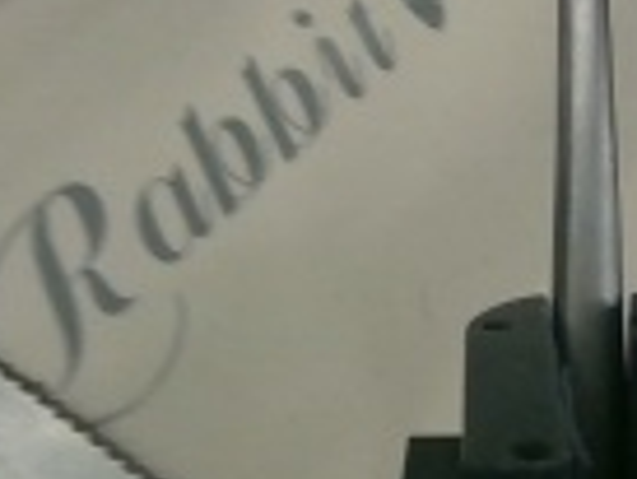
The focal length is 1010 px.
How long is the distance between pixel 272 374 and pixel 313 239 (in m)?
0.02

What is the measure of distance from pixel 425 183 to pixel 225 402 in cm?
4.9

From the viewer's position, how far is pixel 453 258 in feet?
0.54

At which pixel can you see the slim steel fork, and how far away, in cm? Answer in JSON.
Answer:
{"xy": [583, 104], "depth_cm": 9.9}

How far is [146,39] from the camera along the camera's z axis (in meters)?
0.17

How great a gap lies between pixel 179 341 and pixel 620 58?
0.09 meters

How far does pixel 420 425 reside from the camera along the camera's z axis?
15.5 cm

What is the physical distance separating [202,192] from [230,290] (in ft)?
0.05

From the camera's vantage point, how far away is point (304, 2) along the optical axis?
0.18 m

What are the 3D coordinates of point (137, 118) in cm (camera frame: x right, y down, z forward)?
(-2.7, -1.9, 16.9)

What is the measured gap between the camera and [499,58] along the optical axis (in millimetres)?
180

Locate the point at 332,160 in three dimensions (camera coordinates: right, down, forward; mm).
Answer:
(3, -13, 169)

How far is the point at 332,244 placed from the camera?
0.16m

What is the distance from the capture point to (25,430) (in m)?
0.15

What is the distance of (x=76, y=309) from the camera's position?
0.16 m
